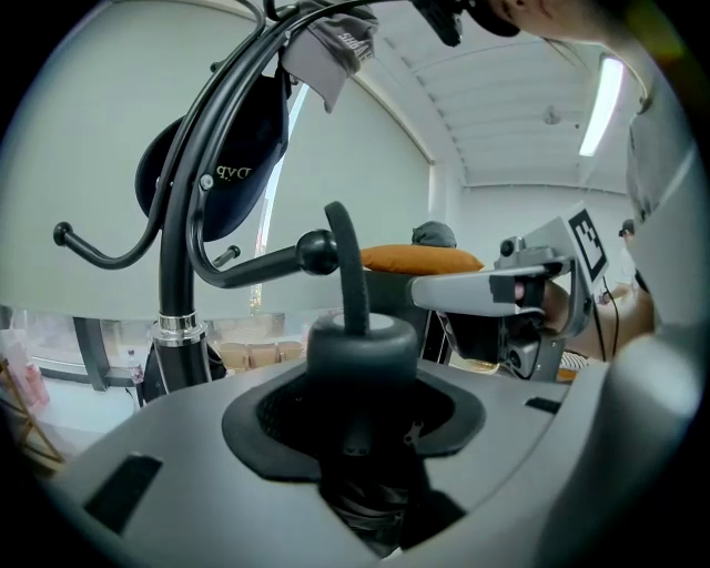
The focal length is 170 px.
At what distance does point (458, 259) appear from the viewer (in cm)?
54.1

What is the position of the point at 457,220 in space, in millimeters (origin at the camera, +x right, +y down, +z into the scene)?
(1504, -874, 2110)

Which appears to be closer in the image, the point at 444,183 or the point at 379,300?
the point at 379,300

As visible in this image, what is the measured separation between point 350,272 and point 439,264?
589mm

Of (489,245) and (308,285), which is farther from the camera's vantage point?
(489,245)

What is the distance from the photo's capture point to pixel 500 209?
77.03 inches

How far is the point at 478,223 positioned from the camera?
7.114 feet

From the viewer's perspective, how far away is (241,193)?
0.140 metres

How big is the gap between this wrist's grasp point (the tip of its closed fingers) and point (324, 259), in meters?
0.073

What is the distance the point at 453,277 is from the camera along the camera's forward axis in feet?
0.321

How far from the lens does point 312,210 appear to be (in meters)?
0.826

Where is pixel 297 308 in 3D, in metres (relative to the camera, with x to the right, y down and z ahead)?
(-0.290, 0.149, 0.843)

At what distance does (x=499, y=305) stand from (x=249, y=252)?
791mm

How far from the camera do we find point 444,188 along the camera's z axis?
5.621 ft

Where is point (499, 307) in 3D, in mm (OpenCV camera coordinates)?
(95, 18, 87)

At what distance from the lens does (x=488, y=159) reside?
1672mm

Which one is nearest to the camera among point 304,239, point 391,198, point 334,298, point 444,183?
point 304,239

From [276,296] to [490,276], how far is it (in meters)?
0.812

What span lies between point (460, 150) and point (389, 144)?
142.9cm

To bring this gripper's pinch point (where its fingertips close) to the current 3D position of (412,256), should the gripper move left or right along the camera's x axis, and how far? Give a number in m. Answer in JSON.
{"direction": "right", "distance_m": 0.222}

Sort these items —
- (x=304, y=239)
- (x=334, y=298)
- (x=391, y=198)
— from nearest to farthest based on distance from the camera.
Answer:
(x=304, y=239) < (x=334, y=298) < (x=391, y=198)

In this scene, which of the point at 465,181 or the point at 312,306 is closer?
the point at 312,306

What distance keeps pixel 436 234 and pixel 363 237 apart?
0.558m

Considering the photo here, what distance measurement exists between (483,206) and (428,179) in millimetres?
1181

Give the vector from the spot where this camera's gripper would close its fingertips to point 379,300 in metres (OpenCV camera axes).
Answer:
(0.103, 0.028, 0.581)

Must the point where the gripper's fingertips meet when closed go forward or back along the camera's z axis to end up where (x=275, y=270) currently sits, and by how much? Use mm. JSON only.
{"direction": "back", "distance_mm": 27}

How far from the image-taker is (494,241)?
6.684ft
